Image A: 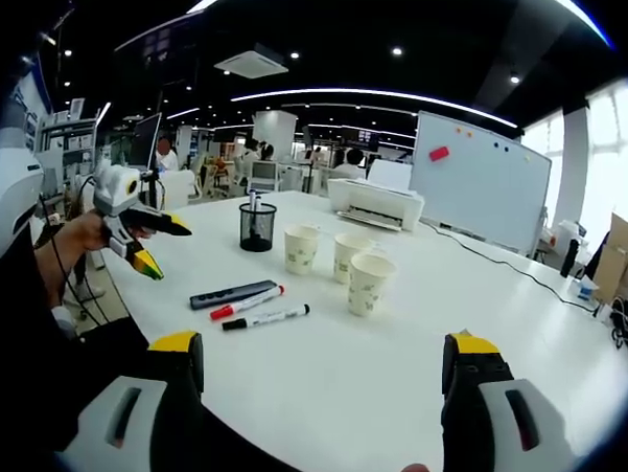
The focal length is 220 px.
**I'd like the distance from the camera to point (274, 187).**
337.0 cm

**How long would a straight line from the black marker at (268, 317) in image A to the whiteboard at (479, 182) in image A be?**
122.2 cm

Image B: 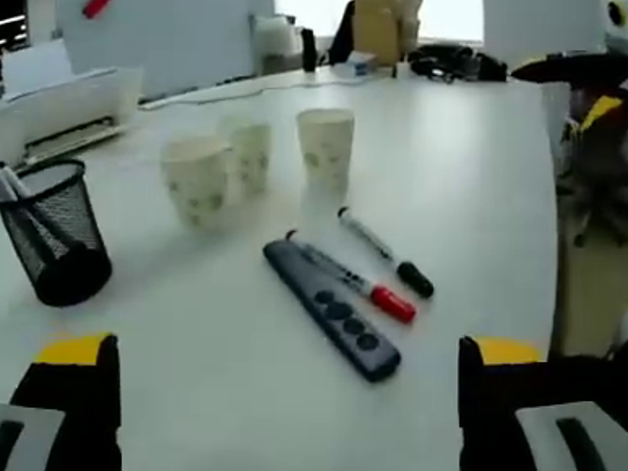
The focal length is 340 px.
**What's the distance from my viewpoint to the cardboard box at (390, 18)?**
131.7 cm

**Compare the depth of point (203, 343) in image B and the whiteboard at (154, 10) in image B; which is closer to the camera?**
Point (203, 343) in image B

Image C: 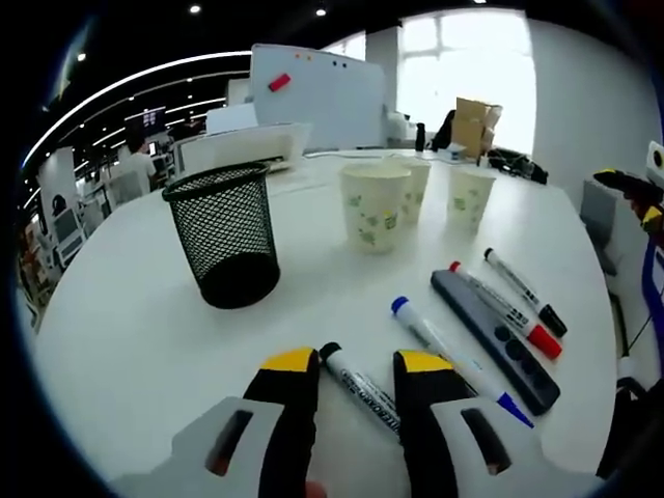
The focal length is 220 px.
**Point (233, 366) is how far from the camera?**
11.0 cm

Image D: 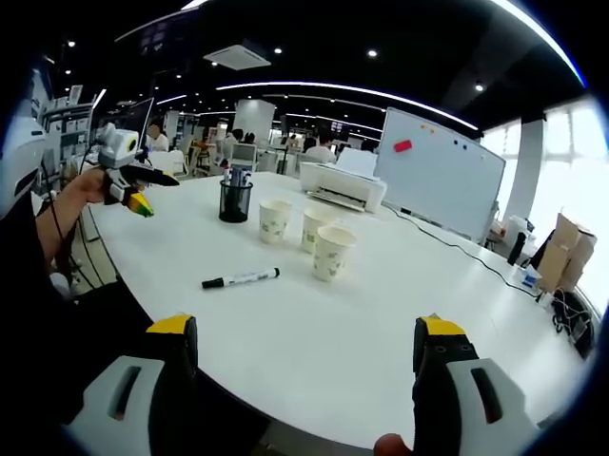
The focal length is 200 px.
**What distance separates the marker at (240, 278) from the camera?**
29.9 cm

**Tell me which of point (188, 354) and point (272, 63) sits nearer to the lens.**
Point (188, 354)

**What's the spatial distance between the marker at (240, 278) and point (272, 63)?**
388.6 cm

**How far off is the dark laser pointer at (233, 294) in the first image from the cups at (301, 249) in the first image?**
15.2 cm

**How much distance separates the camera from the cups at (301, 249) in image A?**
41.0 cm

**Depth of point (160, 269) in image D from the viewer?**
27.0 cm

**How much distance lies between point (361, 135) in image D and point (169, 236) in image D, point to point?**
551.4 cm

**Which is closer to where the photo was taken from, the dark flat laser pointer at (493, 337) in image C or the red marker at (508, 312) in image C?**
The dark flat laser pointer

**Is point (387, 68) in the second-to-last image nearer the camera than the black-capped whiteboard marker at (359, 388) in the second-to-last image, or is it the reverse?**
The black-capped whiteboard marker at (359, 388) in the second-to-last image

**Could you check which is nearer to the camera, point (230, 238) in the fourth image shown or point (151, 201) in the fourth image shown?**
Point (230, 238) in the fourth image shown

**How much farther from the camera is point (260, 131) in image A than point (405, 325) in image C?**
468.1 cm

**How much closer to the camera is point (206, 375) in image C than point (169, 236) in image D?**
26.8 cm

